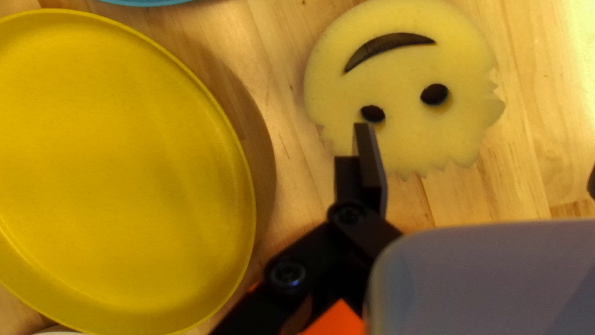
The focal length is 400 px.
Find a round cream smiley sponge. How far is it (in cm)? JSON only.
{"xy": [401, 63], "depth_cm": 20.7}
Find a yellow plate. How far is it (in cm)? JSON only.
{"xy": [107, 192], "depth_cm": 30.7}
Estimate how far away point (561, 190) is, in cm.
24.9
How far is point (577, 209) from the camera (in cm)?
25.0
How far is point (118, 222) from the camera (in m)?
0.313
